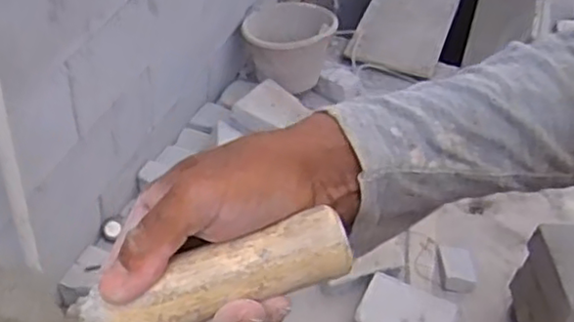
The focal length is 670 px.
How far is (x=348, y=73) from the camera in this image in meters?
2.394

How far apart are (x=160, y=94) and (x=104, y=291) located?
1.581 meters

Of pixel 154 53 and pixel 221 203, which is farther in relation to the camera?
pixel 154 53

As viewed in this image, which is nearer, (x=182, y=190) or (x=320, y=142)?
(x=182, y=190)

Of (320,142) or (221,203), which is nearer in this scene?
(221,203)

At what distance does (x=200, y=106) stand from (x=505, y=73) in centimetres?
176.5

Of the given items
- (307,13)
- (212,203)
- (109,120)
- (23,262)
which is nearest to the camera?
(212,203)

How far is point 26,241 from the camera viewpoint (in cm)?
126.6

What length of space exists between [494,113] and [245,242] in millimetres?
147

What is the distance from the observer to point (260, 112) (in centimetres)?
193.4

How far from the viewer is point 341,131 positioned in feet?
1.072

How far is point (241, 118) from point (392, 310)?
66.2 cm

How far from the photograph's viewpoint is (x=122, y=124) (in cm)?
168.0

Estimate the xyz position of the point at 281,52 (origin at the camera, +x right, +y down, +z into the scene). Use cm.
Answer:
(-2.5, -36.3, 228.6)

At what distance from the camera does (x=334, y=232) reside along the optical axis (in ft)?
0.971

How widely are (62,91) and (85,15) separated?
0.156 metres

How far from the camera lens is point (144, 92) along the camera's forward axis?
173.5cm

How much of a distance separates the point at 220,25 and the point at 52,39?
3.259 ft

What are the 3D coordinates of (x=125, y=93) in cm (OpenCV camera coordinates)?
(-39.5, -16.6, 162.0)

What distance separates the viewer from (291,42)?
2217 mm

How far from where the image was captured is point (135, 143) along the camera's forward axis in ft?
5.683

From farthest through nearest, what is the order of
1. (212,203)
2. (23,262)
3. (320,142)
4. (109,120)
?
(109,120), (23,262), (320,142), (212,203)

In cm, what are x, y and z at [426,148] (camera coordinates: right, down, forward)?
(6.8, -0.6, 34.4)
